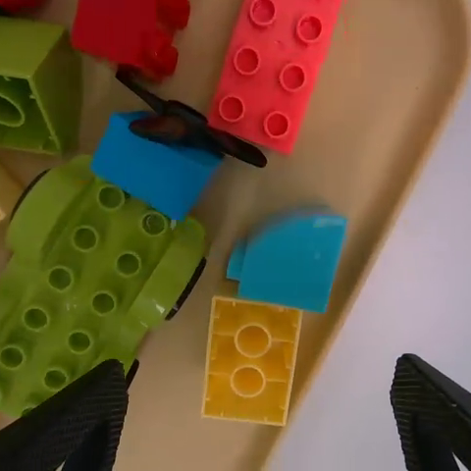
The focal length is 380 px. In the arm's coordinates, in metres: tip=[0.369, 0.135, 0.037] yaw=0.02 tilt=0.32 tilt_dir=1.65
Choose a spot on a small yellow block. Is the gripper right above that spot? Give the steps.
Small yellow block: at (251, 361)
Where the gripper would land: (262, 319)
Gap right in the picture ~ -0.004 m
Gap up in the picture ~ -0.016 m
Picture right, in the arm's axes = (cos(yaw), sin(yaw)) = (cos(0.02), sin(0.02)) = (1.000, 0.020)
Picture up, in the arm's axes = (-sin(yaw), cos(yaw)) = (-0.020, 1.000)
Move = gap right * picture right + gap up * picture up = -0.004 * (1.000, 0.020) + (-0.016) * (-0.020, 1.000) = (-0.004, -0.016) m
New position = tip + move = (0.369, 0.135) + (-0.004, -0.016) = (0.365, 0.119) m
Distance to move = sqrt((-0.004)**2 + (-0.016)**2) = 0.016 m
Lined up (within 0.02 m)? 0.016 < 0.02, so yes
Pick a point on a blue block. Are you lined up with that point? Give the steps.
Blue block: at (155, 167)
Where the gripper would land: (262, 319)
Gap right in the picture ~ -0.032 m
Gap up in the picture ~ 0.054 m
Picture right, in the arm's axes = (cos(yaw), sin(yaw)) = (cos(0.02), sin(0.02)) = (1.000, 0.020)
Picture up, in the arm's axes = (-sin(yaw), cos(yaw)) = (-0.020, 1.000)
Move = gap right * picture right + gap up * picture up = -0.032 * (1.000, 0.020) + 0.054 * (-0.020, 1.000) = (-0.033, 0.053) m
New position = tip + move = (0.369, 0.135) + (-0.033, 0.053) = (0.336, 0.188) m
Distance to move = sqrt((-0.033)**2 + 0.053**2) = 0.062 m
Lined up (within 0.02 m)? 0.062 >= 0.02, so no
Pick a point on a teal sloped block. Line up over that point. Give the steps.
Teal sloped block: at (291, 261)
Where the gripper would land: (262, 319)
Gap right in the picture ~ 0.009 m
Gap up in the picture ~ 0.024 m
Picture right, in the arm's axes = (cos(yaw), sin(yaw)) = (cos(0.02), sin(0.02)) = (1.000, 0.020)
Picture up, in the arm's axes = (-sin(yaw), cos(yaw)) = (-0.020, 1.000)
Move = gap right * picture right + gap up * picture up = 0.009 * (1.000, 0.020) + 0.024 * (-0.020, 1.000) = (0.009, 0.024) m
New position = tip + move = (0.369, 0.135) + (0.009, 0.024) = (0.378, 0.159) m
Distance to move = sqrt(0.009**2 + 0.024**2) = 0.026 m
Lined up before the move (within 0.02 m)? 0.026 >= 0.02, so no
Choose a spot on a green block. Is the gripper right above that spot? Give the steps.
Green block: at (11, 82)
Where the gripper would land: (262, 319)
Gap right in the picture ~ -0.077 m
Gap up in the picture ~ 0.080 m
Picture right, in the arm's axes = (cos(yaw), sin(yaw)) = (cos(0.02), sin(0.02)) = (1.000, 0.020)
Picture up, in the arm's axes = (-sin(yaw), cos(yaw)) = (-0.020, 1.000)
Move = gap right * picture right + gap up * picture up = -0.077 * (1.000, 0.020) + 0.080 * (-0.020, 1.000) = (-0.079, 0.078) m
New position = tip + move = (0.369, 0.135) + (-0.079, 0.078) = (0.290, 0.213) m
Distance to move = sqrt((-0.079)**2 + 0.078**2) = 0.111 m
Lined up (within 0.02 m)? 0.111 >= 0.02, so no
